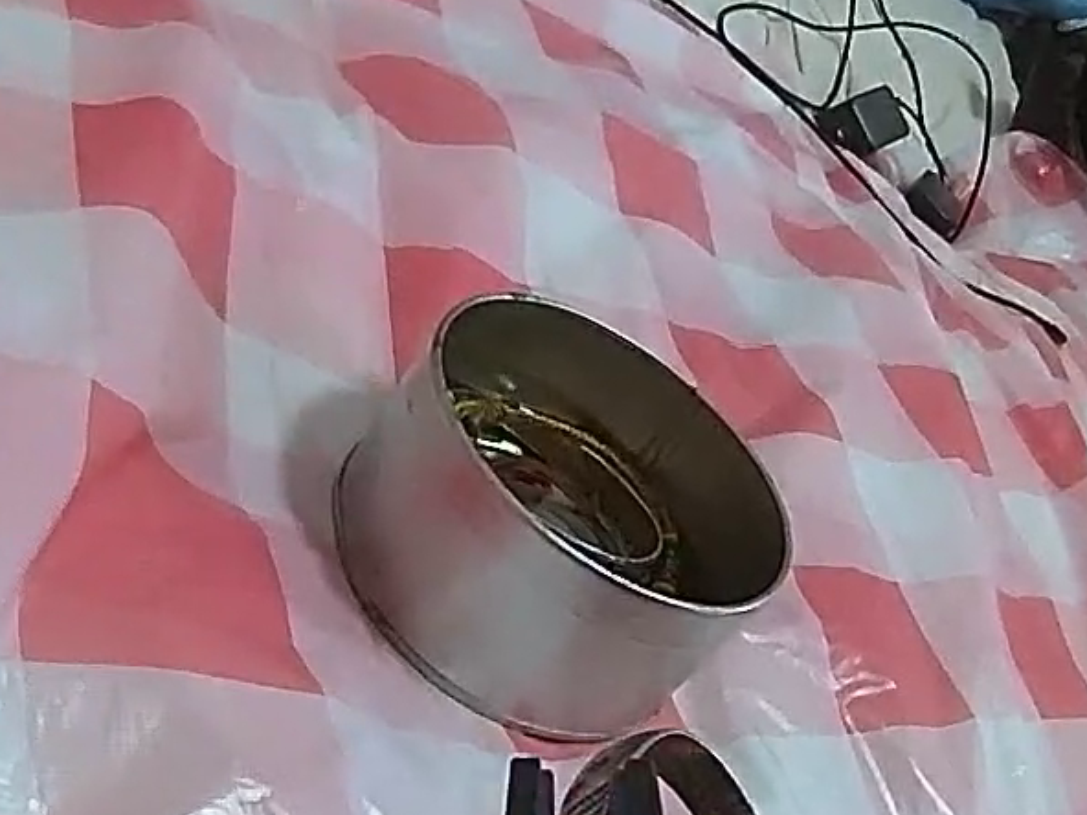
Operator: I'd like the distance from the camera to the tin seen at column 551, row 580. Tell me briefly.
Robot: The tin seen at column 551, row 580 has a depth from the camera of 22.4 cm.
Operator: the tin seen at column 551, row 580 broader than 3.6 cm
Robot: Yes.
